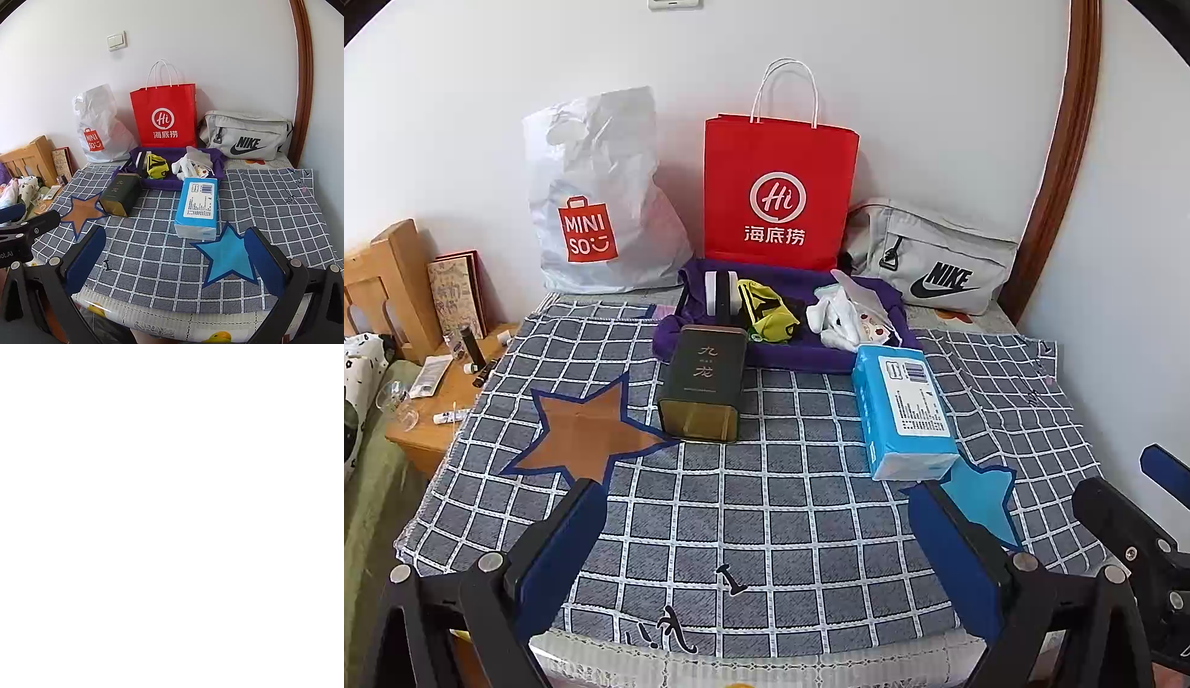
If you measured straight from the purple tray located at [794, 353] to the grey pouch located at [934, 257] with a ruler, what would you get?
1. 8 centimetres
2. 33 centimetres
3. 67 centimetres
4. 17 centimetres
2. 33 centimetres

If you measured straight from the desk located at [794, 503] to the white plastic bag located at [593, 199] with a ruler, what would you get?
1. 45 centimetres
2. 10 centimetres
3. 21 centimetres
1. 45 centimetres

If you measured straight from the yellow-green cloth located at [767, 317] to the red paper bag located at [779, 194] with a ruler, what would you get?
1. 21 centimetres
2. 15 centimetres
1. 21 centimetres

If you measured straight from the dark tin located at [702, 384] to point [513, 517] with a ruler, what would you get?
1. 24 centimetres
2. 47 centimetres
1. 24 centimetres

